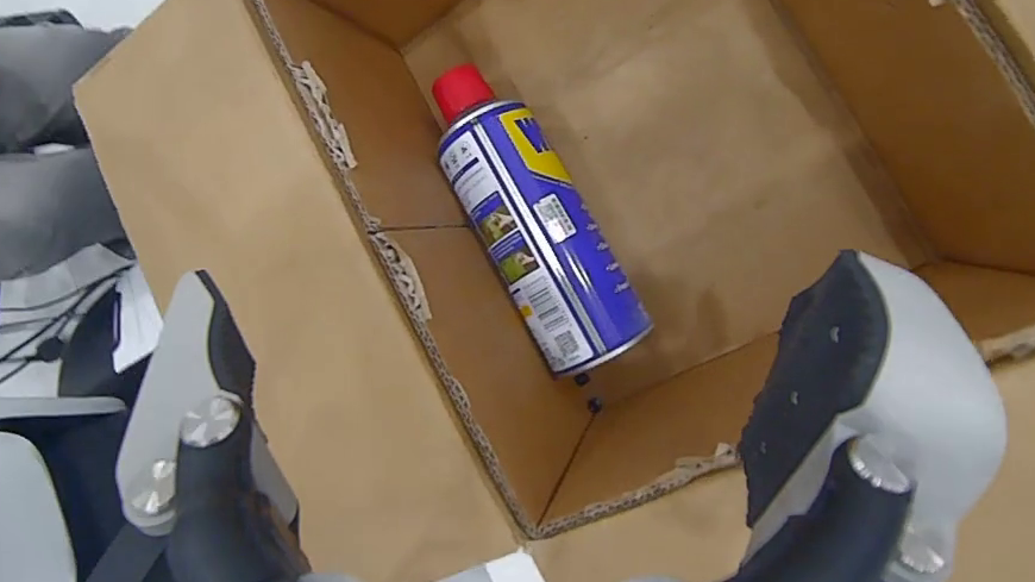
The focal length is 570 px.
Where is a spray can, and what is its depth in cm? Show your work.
Pixel: (568, 287)
Endpoints: (448, 70), (608, 358)
Size in the image = sqrt((608 - 448)^2 + (358 - 70)^2) = 329 px
Actual size: about 19.3 cm
Distance from the camera = focal length * actual size / size in the image = 570 * 19.3 / 329 = 33.4 cm
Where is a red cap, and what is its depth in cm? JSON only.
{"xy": [457, 91], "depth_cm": 34.3}
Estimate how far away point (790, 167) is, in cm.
32.9
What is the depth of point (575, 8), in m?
0.363
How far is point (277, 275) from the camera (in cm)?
25.5
